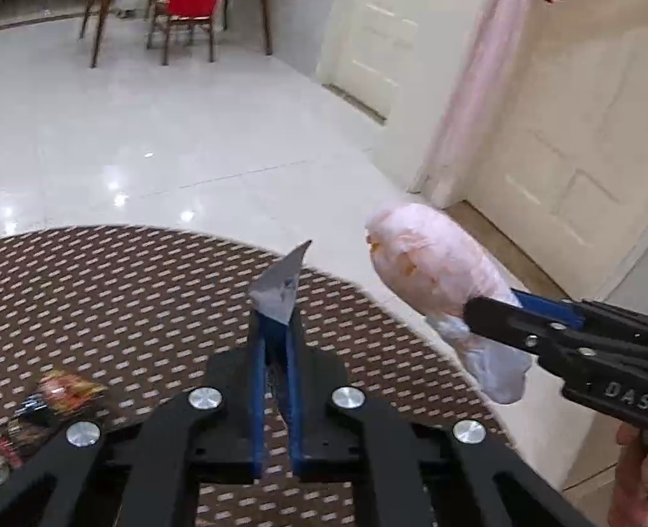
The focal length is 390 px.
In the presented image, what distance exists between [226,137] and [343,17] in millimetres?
1387

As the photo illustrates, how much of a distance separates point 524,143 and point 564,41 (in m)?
0.55

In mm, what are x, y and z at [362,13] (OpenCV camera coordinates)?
(320, -1691, 2295)

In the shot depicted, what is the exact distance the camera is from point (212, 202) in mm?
1478

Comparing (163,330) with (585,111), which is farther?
(585,111)

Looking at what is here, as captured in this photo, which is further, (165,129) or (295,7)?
(295,7)

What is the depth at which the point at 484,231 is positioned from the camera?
188.3 centimetres

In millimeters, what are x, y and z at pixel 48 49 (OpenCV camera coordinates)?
(-2186, -1700, 2228)

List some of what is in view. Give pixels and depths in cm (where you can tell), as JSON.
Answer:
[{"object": "dark red-and-black snack packet", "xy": [51, 408], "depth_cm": 17.0}, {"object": "white-dotted cloth", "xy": [115, 307], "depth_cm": 24.3}, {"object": "thin blue-and-white foil wrapper", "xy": [280, 291]}]

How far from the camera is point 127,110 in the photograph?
180.7cm

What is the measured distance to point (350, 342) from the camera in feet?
0.93

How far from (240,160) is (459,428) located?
178.1cm

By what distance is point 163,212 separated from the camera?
135.4 cm

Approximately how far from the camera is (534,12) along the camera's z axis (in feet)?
4.10

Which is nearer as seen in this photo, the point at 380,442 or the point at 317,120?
the point at 380,442

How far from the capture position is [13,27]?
2510mm

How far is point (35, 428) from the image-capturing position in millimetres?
157

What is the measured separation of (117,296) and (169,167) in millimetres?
1465
